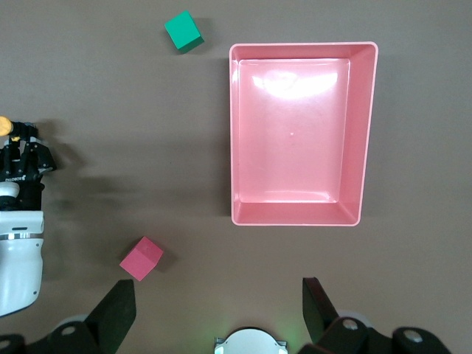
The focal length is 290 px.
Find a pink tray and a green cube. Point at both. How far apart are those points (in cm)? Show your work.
Pink tray: at (302, 96), depth ≈ 57.3 cm
Green cube: at (182, 29), depth ≈ 50.7 cm
Difference in the image plane ≈ 25.1 cm
Depth difference = 57.3 - 50.7 = 6.6 cm
Total distance = sqrt(difference in the image plane^2 + depth difference^2) = sqrt(25.1^2 + 6.6^2) = 26.0 cm
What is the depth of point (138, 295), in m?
0.718
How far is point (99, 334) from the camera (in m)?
0.112
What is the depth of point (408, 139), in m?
0.586
